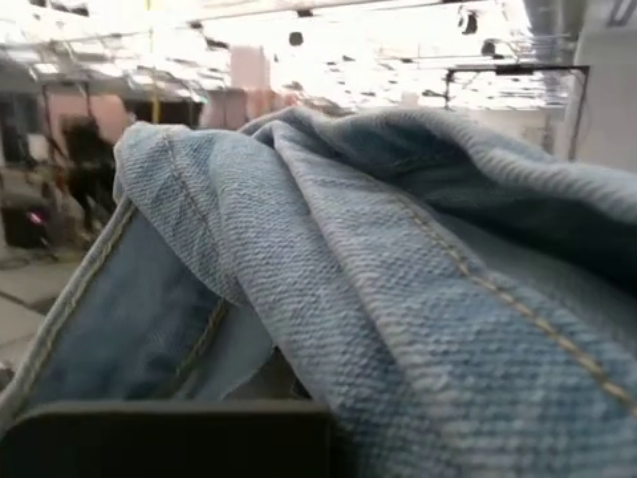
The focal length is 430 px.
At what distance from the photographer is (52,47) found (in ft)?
13.239

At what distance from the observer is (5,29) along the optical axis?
3937 mm

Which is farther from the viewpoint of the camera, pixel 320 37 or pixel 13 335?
pixel 320 37

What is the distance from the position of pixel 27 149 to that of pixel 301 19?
9.886 feet

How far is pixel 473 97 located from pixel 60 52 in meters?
3.990

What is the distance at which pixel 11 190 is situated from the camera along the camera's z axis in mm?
4191

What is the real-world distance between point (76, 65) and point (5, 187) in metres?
1.436

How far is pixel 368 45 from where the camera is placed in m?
3.944

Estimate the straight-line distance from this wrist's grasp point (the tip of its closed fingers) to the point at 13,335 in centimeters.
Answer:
348.9

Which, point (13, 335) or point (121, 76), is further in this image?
point (121, 76)

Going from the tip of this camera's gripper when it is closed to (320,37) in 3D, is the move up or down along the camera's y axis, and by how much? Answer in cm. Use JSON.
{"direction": "up", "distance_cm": 187.0}

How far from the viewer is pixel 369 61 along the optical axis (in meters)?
3.969

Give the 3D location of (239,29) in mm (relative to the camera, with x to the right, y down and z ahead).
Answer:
(-740, -1946, 3946)

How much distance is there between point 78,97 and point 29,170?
2.949 feet

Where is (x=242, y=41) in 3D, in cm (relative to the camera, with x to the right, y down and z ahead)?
(-71.7, -183.9, 396.0)

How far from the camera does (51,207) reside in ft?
13.823

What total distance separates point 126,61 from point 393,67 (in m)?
2.603

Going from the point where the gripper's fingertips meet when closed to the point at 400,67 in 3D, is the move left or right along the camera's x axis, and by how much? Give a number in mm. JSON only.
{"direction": "right", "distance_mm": 739}

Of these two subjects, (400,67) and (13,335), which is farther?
(400,67)

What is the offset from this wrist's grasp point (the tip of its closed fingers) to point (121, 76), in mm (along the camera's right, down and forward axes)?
(-1977, -1642, 4056)

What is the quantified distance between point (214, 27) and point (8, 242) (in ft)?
9.963

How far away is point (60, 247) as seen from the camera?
4.292 meters

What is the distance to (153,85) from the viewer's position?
4197 mm

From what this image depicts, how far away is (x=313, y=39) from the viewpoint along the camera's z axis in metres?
3.944

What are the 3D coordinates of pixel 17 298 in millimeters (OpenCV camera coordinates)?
(-2455, 482, 3345)
